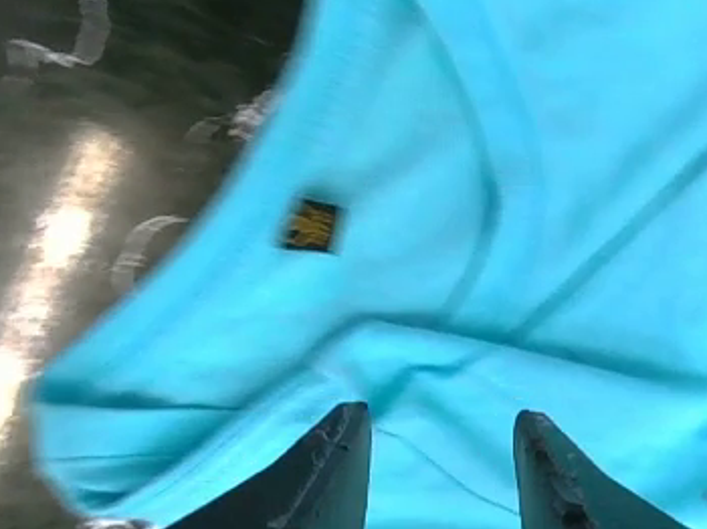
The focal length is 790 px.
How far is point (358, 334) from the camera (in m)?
0.246
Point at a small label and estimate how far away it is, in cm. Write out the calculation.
Position in the image: (312, 221)
Edge pixels: (305, 251), (316, 200)
Span in pixels = sqrt((316 - 305)**2 + (251 - 200)**2) = 52 px
True span ~ 1.6 cm
Distance from the camera = focal length * true span / span in pixels = 790 * 1.6 / 52 = 24.3 cm
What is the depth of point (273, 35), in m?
0.230
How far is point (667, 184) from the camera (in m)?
0.265
